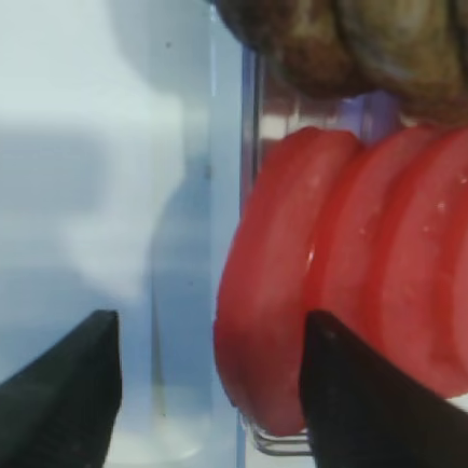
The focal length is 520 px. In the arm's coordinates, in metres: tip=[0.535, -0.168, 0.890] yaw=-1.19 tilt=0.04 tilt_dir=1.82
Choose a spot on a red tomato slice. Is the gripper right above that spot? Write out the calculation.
Red tomato slice: pixel (259, 320)
Going straight down, the gripper lands at: (211, 350)
Gap right in the picture ≈ 0.010 m
Gap up in the picture ≈ 0.012 m
Picture right, in the arm's axes = (cos(yaw), sin(yaw)) = (cos(-1.19), sin(-1.19)) = (0.372, -0.928)
Picture up, in the arm's axes = (-sin(yaw), cos(yaw)) = (0.928, 0.372)
Move = gap right × picture right + gap up × picture up = 0.010 × (0.372, -0.928) + 0.012 × (0.928, 0.372) = (0.015, -0.005) m
Target = tip + move = (0.535, -0.168) + (0.015, -0.005) = (0.550, -0.173) m
Length of the move = √(0.015² + (-0.005)²) = 0.016 m
Lined up (within 0.02 m)? 0.016 < 0.02, so yes
